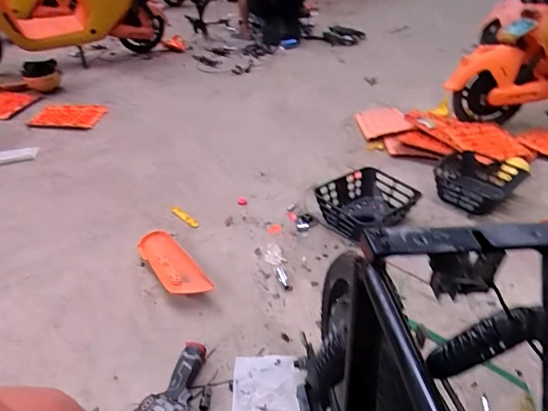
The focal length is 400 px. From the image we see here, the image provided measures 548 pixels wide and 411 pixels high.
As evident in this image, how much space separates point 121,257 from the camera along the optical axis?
1285 mm

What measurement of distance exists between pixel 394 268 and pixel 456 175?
0.84 m

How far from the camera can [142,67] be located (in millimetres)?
2690

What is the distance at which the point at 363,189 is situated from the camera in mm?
1623

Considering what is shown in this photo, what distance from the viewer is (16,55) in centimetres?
236.8

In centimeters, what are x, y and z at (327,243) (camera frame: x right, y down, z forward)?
(18.4, 13.0, 137.2)

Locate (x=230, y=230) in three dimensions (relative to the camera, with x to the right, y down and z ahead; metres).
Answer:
(-0.155, 0.089, 1.443)

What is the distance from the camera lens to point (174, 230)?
141.7cm

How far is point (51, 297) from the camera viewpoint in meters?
1.17

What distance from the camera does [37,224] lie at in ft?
4.56

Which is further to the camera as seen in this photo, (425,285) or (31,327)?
(425,285)

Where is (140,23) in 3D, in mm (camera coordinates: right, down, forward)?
(-837, -1140, 2508)

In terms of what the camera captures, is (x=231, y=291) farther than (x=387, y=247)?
Yes

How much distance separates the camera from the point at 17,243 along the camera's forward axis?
133.7cm

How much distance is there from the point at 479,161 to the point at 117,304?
5.520ft

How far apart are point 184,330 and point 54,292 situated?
0.44m

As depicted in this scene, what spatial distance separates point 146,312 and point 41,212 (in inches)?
25.19

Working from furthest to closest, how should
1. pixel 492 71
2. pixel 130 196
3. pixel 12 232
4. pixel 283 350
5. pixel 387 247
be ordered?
pixel 492 71 → pixel 130 196 → pixel 12 232 → pixel 283 350 → pixel 387 247

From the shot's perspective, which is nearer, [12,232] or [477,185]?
[12,232]

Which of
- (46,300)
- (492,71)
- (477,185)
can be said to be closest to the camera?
(46,300)

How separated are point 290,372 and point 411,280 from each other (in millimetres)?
530

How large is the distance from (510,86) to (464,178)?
2.690 feet

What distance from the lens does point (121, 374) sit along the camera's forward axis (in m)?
0.98
